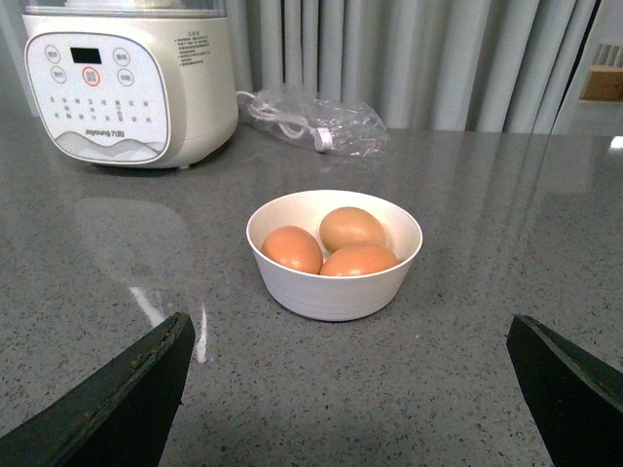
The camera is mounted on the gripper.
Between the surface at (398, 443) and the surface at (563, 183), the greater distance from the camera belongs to the surface at (563, 183).
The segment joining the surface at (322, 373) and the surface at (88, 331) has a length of 15.1 cm.
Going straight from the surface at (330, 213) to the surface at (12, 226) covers 29.7 cm.
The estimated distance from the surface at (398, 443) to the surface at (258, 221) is 16.6 cm.
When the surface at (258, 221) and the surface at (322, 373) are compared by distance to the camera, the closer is the surface at (322, 373).
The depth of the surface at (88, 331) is 24.3 cm.
